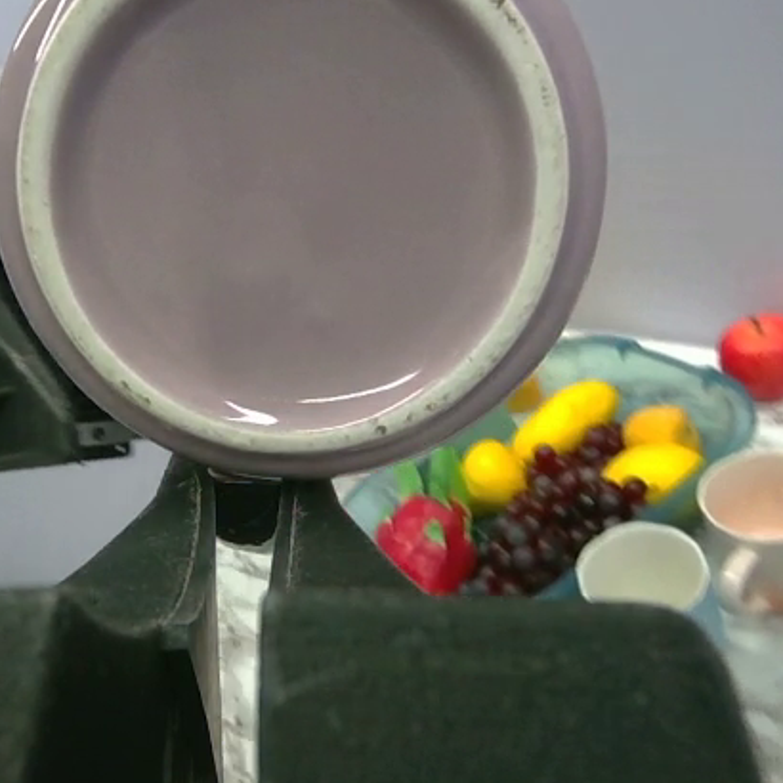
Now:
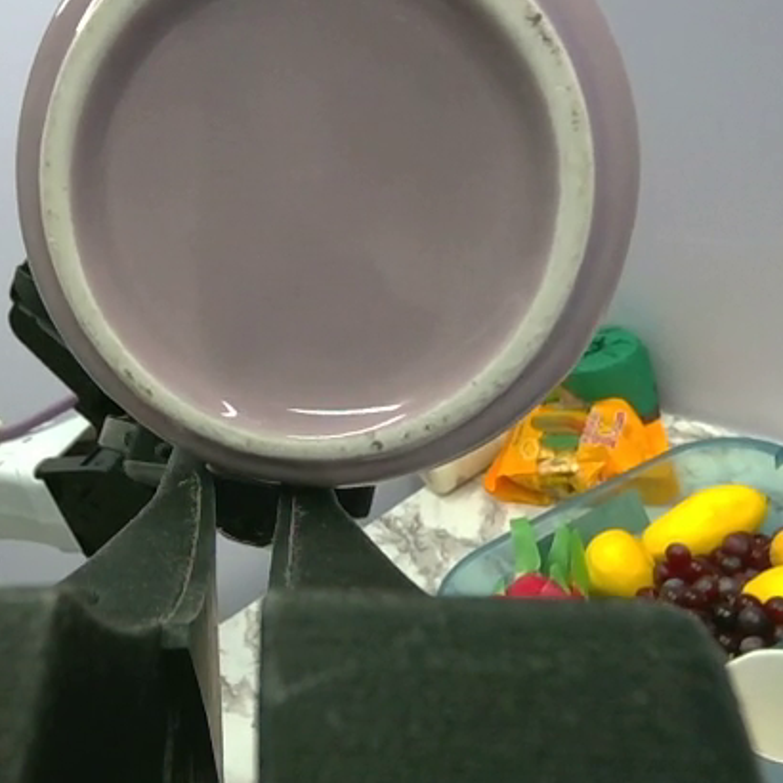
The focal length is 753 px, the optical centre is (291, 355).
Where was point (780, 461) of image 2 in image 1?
[624, 353]
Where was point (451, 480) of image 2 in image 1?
hidden
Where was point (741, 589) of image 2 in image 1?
[600, 475]
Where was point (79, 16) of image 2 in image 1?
moved
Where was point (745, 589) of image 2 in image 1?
[603, 474]
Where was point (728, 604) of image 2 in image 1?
[590, 491]
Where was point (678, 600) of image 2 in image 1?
[547, 496]
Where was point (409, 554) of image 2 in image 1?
hidden
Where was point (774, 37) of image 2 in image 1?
out of view
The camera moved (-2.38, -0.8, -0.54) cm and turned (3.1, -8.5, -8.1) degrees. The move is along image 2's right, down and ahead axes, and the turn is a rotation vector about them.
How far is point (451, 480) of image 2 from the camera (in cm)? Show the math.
In image 1: hidden, so can't triangulate
Estimated depth ≈ 96.2 cm
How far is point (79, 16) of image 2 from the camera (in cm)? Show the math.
In image 1: it moved, so can't triangulate
Estimated depth ≈ 9.1 cm
